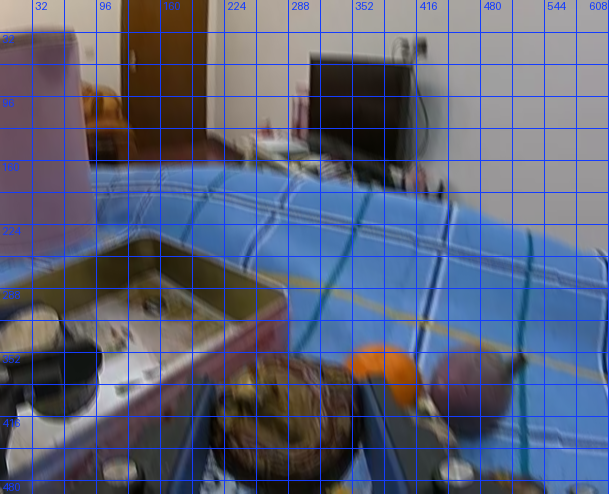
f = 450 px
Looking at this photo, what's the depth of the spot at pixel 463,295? 33.9 centimetres
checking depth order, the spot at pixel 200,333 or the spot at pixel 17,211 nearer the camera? the spot at pixel 200,333
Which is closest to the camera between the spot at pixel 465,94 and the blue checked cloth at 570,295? the blue checked cloth at 570,295
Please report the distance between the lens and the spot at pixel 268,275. 36.2 centimetres
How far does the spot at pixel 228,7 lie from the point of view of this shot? 363.5 centimetres
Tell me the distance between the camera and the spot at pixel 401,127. 173.8 centimetres
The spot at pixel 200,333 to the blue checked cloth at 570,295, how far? 28.9 centimetres
